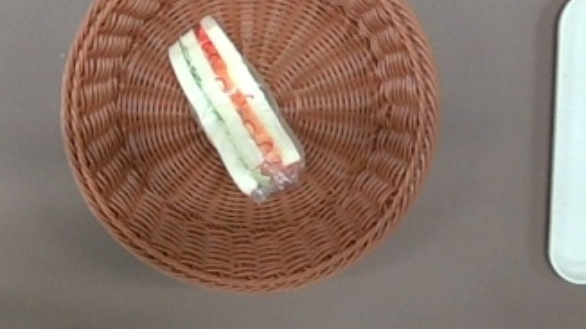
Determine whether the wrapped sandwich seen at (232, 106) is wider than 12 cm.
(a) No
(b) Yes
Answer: a
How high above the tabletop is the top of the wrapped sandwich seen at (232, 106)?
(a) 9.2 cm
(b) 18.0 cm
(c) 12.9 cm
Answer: c
